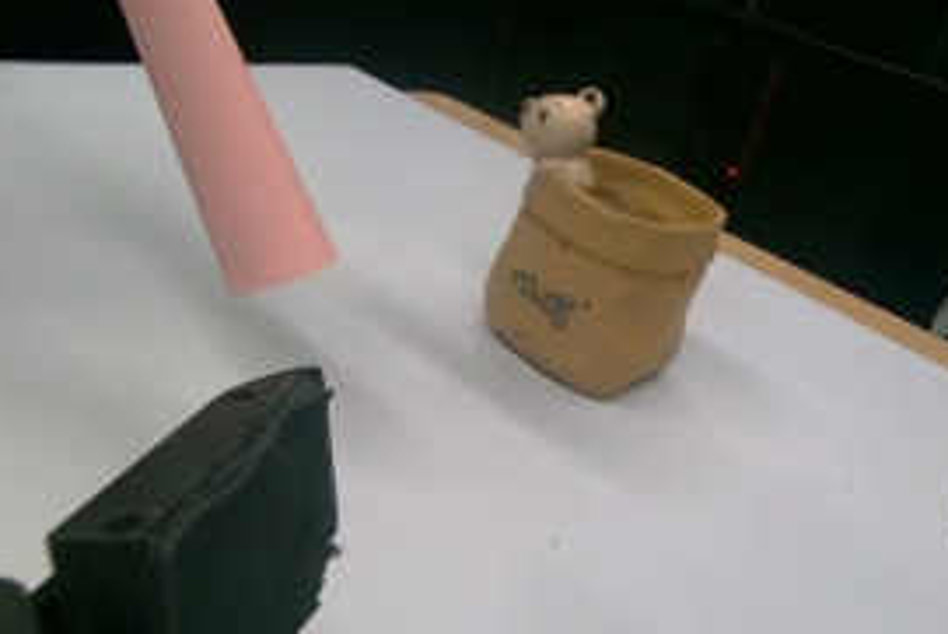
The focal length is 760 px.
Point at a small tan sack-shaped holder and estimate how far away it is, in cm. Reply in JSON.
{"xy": [606, 257], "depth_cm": 27.4}
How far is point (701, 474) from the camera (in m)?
0.280
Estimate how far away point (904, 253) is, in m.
1.670
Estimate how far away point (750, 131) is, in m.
1.858
